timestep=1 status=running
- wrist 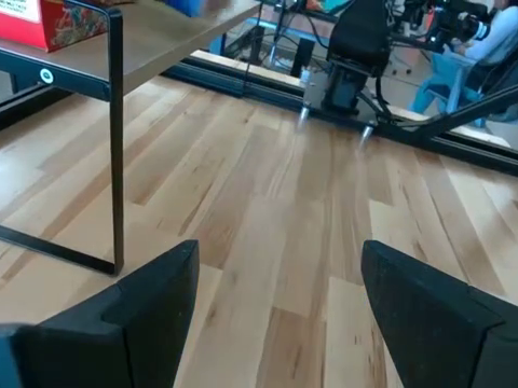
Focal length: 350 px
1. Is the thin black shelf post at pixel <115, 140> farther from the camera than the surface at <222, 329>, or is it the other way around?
The farther one is the surface at <222, 329>.
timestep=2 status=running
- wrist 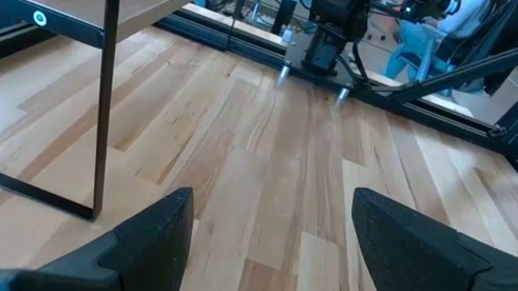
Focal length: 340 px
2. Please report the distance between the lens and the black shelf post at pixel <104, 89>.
It's 19.1cm away.
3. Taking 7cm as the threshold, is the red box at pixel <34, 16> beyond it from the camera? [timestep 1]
yes
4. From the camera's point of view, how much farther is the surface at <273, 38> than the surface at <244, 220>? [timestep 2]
About 39.0cm.
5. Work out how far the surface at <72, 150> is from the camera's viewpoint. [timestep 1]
Looks like 36.9cm.
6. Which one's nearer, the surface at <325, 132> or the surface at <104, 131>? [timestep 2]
The surface at <104, 131>.
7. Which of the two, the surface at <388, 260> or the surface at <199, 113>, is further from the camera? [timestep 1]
The surface at <199, 113> is more distant.
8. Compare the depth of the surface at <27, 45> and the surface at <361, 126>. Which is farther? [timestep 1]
It would be the surface at <361, 126>.
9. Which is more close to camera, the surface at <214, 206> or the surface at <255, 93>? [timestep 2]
Pretty sure it's the surface at <214, 206>.
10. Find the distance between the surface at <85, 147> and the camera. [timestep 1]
Approximately 37.9cm.
